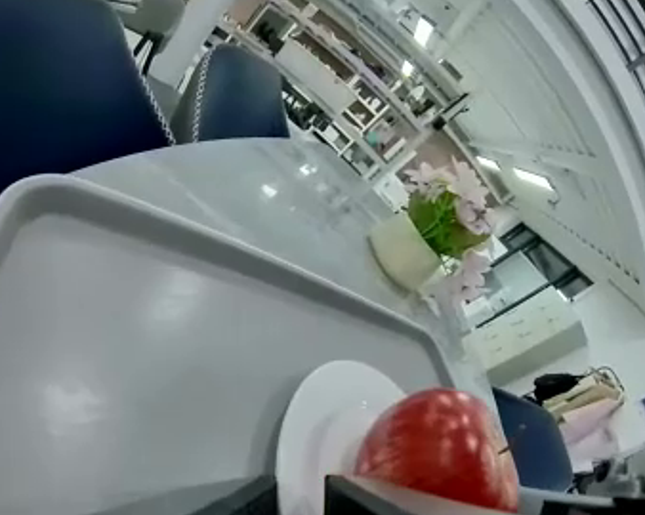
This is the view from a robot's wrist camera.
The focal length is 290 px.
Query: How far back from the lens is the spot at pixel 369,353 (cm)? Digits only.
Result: 23.3
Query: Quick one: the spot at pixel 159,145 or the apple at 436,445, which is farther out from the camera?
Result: spot at pixel 159,145
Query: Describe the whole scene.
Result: A tilted view shows a pale table with a large grey tray, a white dish and a red apple near the gripper. A white pot of pink flowers stands further back on the table, and dark blue chairs are around it. Behind are open shelves, white cabinets and a bright ceiling with lights.
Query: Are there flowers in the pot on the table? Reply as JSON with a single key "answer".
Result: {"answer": "yes"}
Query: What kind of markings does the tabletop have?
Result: The pale tabletop has faint, marble-like streaks.
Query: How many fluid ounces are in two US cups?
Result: Two US cups hold 16 US fluid ounces.
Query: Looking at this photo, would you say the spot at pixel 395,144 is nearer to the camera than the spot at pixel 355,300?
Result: No.
